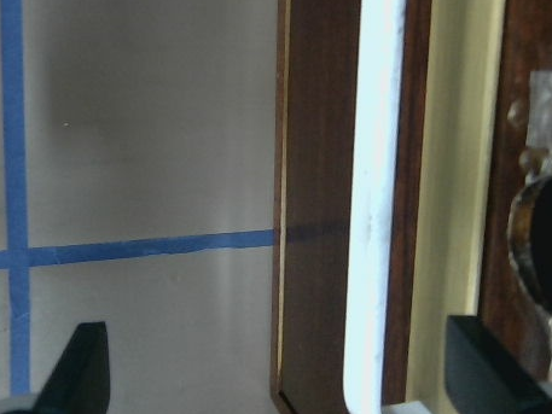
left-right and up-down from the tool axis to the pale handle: right: 1.2 in, then up: 3.6 in
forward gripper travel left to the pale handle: 0.3 in
